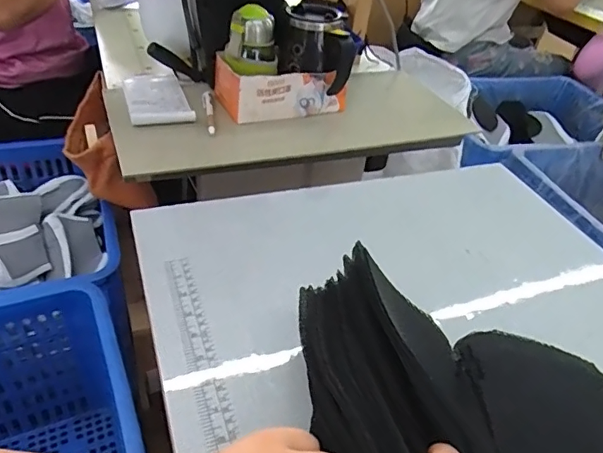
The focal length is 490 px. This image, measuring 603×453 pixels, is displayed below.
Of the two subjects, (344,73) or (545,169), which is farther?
(545,169)

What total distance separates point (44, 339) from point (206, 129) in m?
0.377

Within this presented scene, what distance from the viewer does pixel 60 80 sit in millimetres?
1096

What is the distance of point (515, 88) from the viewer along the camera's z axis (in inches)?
61.09

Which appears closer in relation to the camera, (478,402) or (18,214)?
(478,402)

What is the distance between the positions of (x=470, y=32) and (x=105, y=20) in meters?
1.123

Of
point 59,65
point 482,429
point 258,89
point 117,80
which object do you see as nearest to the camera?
point 482,429

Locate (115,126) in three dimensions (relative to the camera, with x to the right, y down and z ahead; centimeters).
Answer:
(-26.0, -13.9, 68.7)

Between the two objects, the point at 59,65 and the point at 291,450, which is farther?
the point at 59,65

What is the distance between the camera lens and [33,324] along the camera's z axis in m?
0.678

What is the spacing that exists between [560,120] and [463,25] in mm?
436

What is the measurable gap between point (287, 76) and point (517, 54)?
1275 mm

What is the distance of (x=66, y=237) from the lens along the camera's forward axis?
35.35 inches

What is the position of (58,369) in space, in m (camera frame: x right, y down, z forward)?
(-0.369, 0.216, 0.747)

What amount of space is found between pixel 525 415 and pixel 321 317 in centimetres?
16.4

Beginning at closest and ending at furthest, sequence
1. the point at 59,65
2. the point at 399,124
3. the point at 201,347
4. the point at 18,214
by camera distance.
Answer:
the point at 201,347, the point at 18,214, the point at 59,65, the point at 399,124

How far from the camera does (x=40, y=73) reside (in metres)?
1.048

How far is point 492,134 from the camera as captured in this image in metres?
1.377

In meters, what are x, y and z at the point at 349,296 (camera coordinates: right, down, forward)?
(0.036, 0.052, 0.367)

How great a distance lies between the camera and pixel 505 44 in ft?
5.462

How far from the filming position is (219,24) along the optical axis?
0.764 meters

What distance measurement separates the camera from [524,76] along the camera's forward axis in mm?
1640

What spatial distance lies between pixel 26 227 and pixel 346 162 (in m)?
0.578
